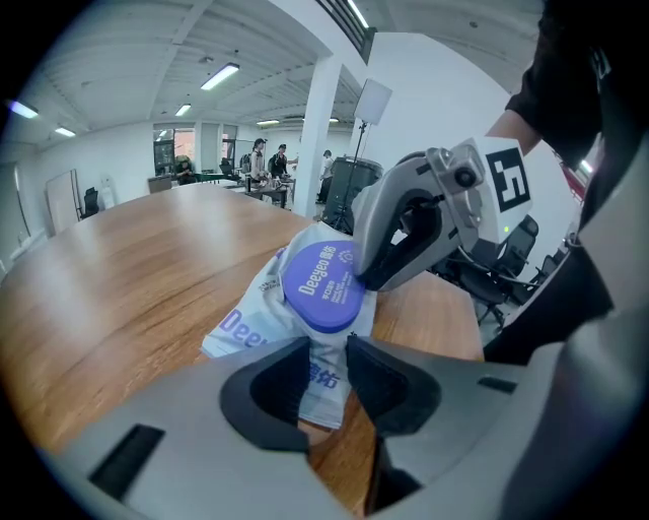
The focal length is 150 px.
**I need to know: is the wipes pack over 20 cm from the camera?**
no

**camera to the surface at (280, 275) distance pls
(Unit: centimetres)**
12.5

